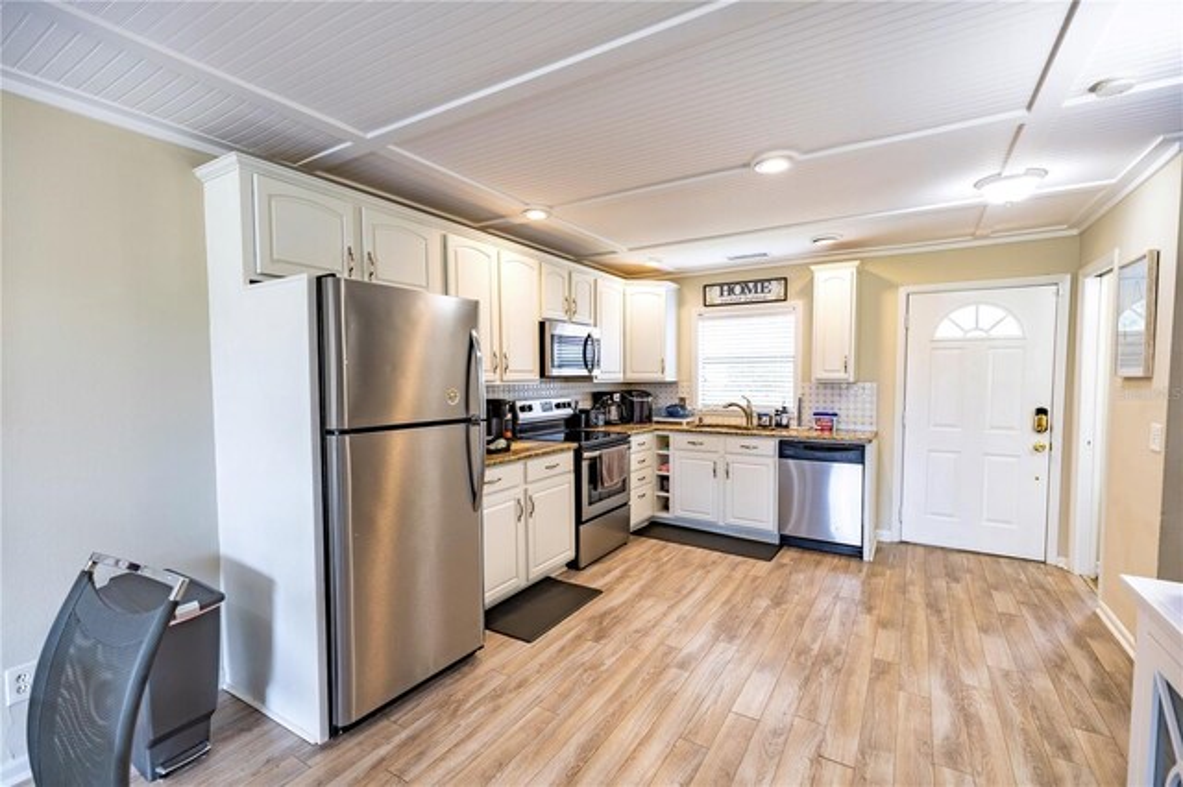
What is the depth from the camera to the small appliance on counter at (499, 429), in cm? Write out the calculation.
Opposite edges: (501, 398), (501, 452)
Physical size across the line of sight ≈ 35.5 cm
Size in the image = 452 - 398 = 54 px
Focal length ≈ 520 px
Distance = focal length * physical size / size in the image = 520 * 35.5 / 54 = 341.9 cm
